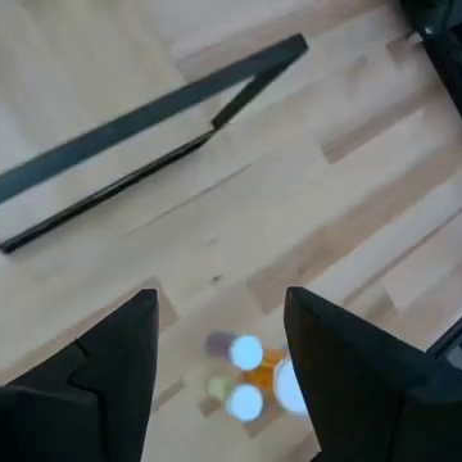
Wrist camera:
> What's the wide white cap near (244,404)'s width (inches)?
1.1 in
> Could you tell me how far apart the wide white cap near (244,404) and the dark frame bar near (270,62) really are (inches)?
9.5 in
